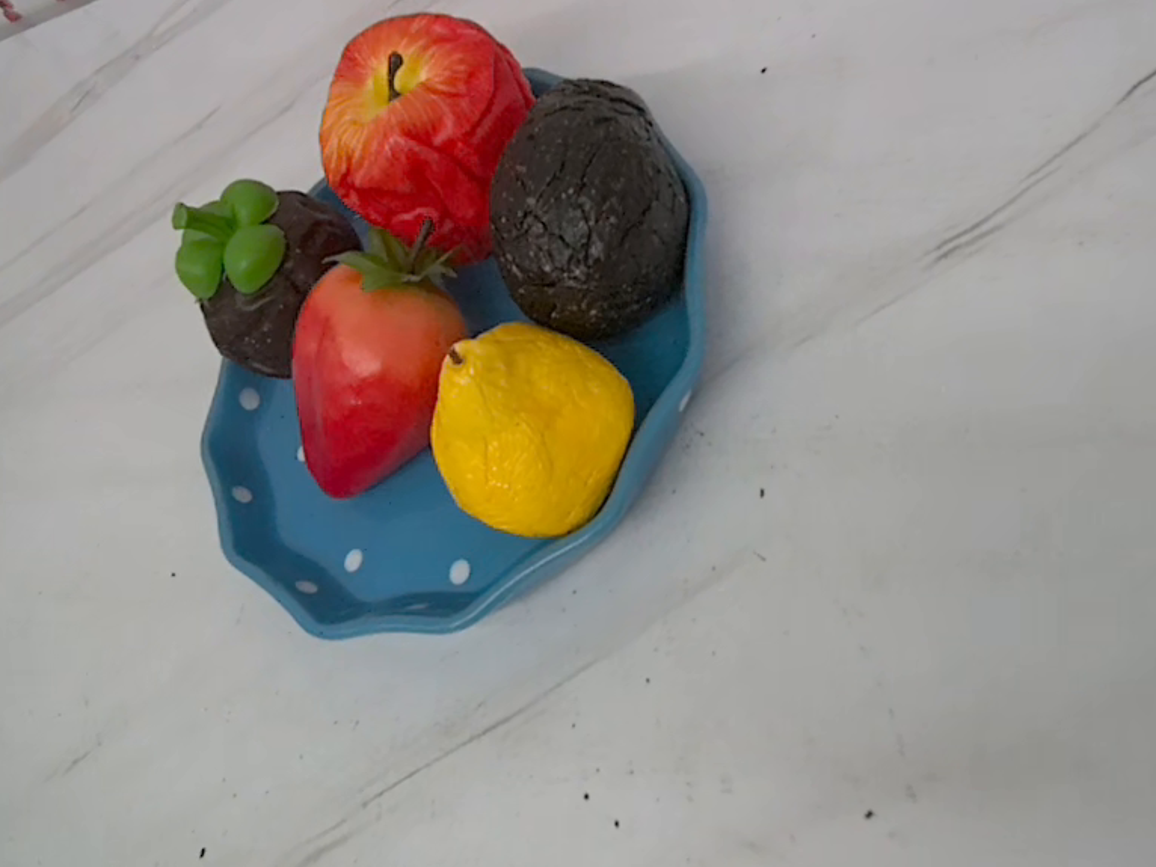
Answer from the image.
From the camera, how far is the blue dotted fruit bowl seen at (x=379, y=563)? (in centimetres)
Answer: I'd estimate 33.0 centimetres.
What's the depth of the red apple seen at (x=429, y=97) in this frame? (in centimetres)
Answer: Roughly 31.1 centimetres from the viewpoint.
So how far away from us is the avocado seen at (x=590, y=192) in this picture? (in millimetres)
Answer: Its depth is about 275 millimetres.
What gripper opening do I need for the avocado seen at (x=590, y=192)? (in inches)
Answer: Just about 2.3 inches.
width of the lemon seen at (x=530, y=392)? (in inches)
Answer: Roughly 2.0 inches.
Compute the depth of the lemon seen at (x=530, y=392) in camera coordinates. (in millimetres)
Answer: Roughly 269 millimetres.
